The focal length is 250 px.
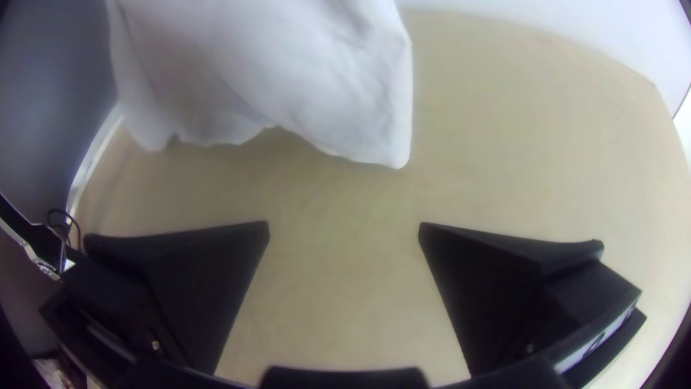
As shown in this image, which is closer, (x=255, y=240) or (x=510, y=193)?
(x=255, y=240)

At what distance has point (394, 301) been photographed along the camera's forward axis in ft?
0.478

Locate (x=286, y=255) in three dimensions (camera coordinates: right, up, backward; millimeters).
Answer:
(-47, -71, -181)

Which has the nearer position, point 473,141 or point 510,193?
point 510,193

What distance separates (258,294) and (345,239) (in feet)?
0.278

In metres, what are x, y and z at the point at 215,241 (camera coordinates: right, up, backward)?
(-0.041, -0.024, -0.067)

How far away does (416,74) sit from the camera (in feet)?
0.833

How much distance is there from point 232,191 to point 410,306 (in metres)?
0.192

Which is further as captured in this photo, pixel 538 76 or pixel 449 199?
pixel 538 76

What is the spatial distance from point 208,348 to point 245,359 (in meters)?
0.132

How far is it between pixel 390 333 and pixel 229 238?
12.5 centimetres

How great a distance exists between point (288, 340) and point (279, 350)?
0.012 m

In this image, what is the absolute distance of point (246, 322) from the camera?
6.19 inches

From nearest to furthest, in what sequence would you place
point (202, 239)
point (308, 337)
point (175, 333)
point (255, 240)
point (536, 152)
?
point (175, 333) → point (202, 239) → point (255, 240) → point (308, 337) → point (536, 152)

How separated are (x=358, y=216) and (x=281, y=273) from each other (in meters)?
0.075

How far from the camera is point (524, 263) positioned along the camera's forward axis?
0.145ft

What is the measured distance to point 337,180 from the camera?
207 mm

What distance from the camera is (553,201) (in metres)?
0.145

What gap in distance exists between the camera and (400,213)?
0.178 meters

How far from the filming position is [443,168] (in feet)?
0.617

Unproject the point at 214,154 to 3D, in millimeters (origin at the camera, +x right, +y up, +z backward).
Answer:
(-158, 13, -266)

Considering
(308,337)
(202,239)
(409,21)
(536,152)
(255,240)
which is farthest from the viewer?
(409,21)

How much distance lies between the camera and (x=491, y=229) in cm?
15.2
